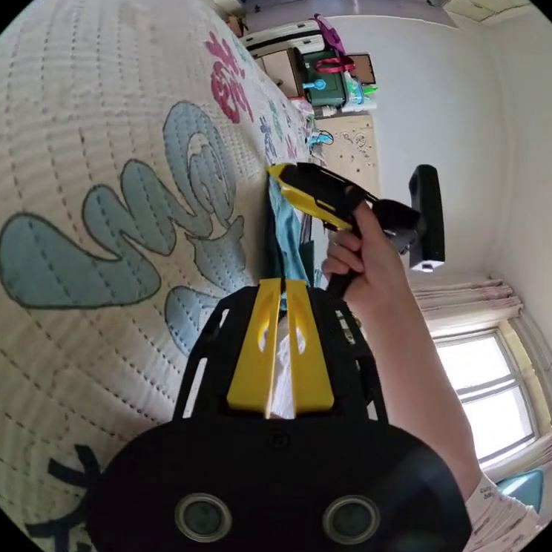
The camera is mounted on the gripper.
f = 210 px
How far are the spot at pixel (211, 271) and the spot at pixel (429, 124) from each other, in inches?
Around 139.5 in, point to point.
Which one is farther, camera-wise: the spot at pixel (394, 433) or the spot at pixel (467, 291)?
I think the spot at pixel (467, 291).
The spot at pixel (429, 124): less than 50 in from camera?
no
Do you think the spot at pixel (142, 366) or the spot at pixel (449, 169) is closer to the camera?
The spot at pixel (142, 366) is nearer the lens.
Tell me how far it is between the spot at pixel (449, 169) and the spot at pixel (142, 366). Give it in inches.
Roughly 149.0 in in a straight line.
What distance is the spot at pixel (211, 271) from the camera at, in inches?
Estimated at 8.3 in.
